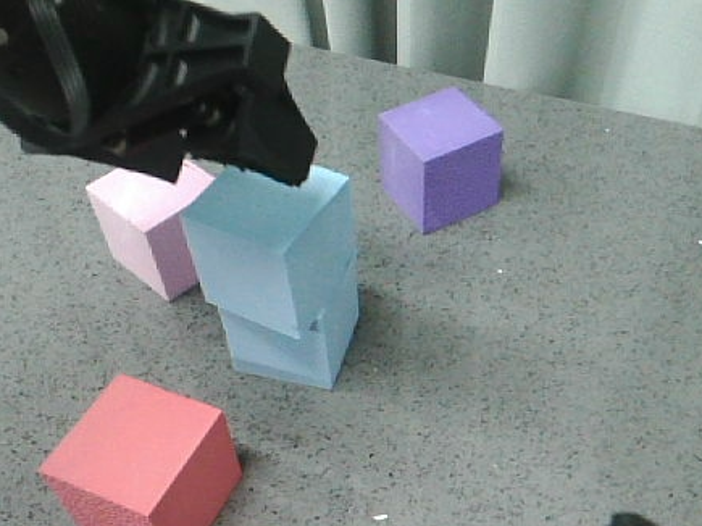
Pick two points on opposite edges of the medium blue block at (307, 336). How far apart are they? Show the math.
True size ~ 7.8 cm
Opposite edges: (233, 364), (357, 318)
Size in the image = sqrt((357 - 233)**2 + (364 - 318)**2) = 132 px
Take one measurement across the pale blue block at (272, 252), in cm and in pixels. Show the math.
True size ~ 8.5 cm
Opposite edges: (193, 254), (356, 251)
Size in the image = sqrt((356 - 193)**2 + (254 - 251)**2) = 163 px
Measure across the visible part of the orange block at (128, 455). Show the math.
True size ~ 8.2 cm
Opposite edges: (78, 424), (219, 512)
Size in the image = sqrt((219 - 78)**2 + (512 - 424)**2) = 166 px
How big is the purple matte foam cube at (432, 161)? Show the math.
True size ~ 8.6 cm
Opposite edges: (383, 180), (502, 136)
Size in the image = sqrt((502 - 383)**2 + (180 - 136)**2) = 127 px
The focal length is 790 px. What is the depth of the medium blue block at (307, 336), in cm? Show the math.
Distance from the camera = focal length * true size / size in the image = 790 * 7.8 / 132 = 46.7 cm
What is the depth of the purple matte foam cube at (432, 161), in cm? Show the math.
Distance from the camera = focal length * true size / size in the image = 790 * 8.6 / 127 = 53.5 cm
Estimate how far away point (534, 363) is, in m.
0.459
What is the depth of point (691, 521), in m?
0.392
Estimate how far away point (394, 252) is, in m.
0.524
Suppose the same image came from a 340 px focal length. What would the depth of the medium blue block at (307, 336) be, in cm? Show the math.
Distance from the camera = focal length * true size / size in the image = 340 * 7.8 / 132 = 20.1 cm
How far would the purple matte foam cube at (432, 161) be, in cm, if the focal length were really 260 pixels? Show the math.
Distance from the camera = focal length * true size / size in the image = 260 * 8.6 / 127 = 17.6 cm
